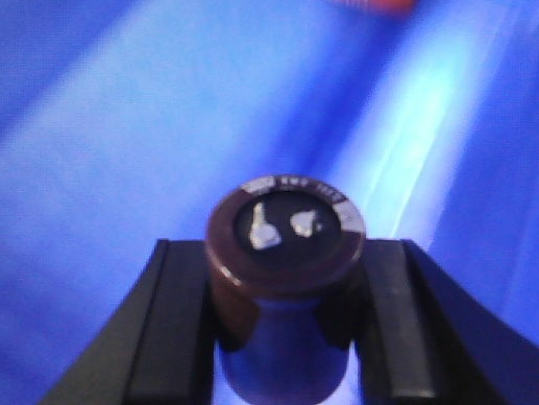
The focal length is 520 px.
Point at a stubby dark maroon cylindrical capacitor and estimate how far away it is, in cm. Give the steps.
Location: (286, 237)
Opposite edges: (212, 290), (354, 290)
Size in pixels = 354 - 212 = 142 px
True size: about 2.5 cm
Depth = focal length * true size / size in pixels = 520 * 2.5 / 142 = 9.2 cm
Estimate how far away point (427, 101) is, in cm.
33.9
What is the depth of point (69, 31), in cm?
32.4
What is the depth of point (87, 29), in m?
0.33
